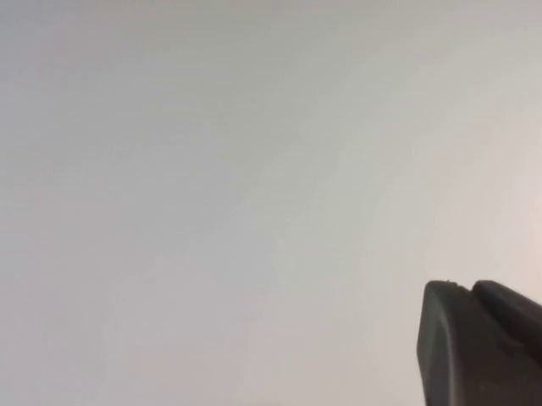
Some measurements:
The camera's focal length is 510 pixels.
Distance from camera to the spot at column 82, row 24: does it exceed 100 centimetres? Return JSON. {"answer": false}
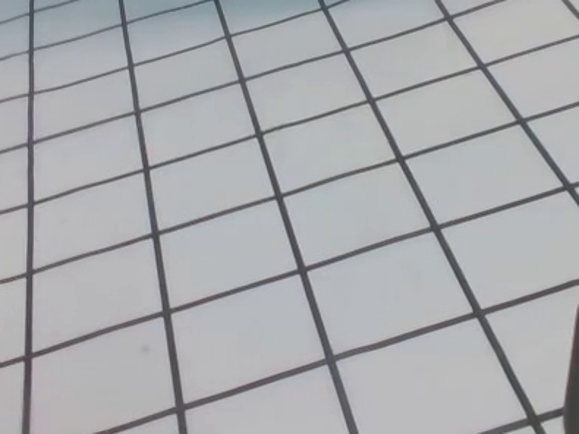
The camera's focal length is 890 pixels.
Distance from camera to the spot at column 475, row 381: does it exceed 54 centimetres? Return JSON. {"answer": false}
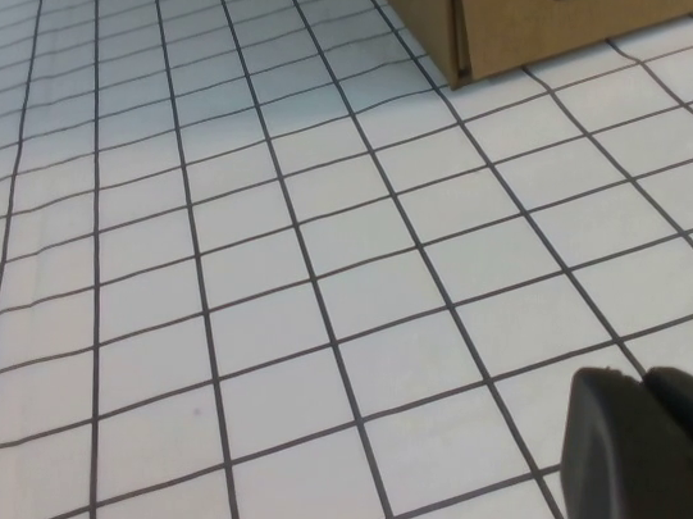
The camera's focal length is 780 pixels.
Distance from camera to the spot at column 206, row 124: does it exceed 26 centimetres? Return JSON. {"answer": true}
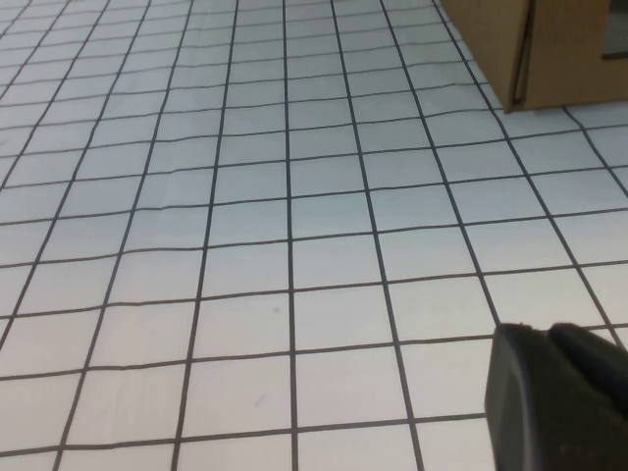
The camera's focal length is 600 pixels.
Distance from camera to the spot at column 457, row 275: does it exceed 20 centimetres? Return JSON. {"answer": true}
